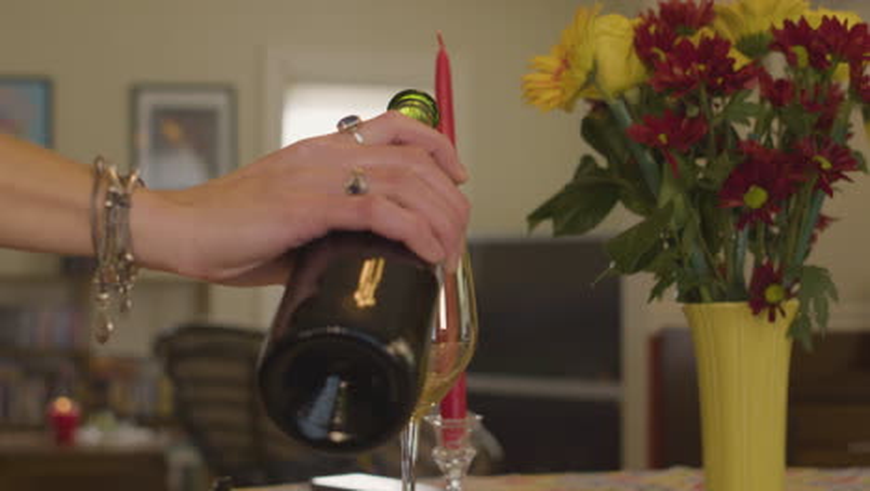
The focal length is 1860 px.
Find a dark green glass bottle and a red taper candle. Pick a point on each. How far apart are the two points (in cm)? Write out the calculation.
Dark green glass bottle: at (350, 333), depth ~ 86.8 cm
Red taper candle: at (447, 129), depth ~ 123.1 cm
Offset in the image plane ~ 12.7 cm
Depth offset = 123.1 - 86.8 = 36.3 cm
Distance = sqrt(offset in the image plane**2 + depth offset**2) = sqrt(12.7**2 + 36.3**2) = 38.5 cm
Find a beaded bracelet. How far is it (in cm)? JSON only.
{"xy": [112, 244], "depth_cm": 104.0}
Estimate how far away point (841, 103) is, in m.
1.339
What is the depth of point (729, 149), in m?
1.352
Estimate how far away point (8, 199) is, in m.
1.064
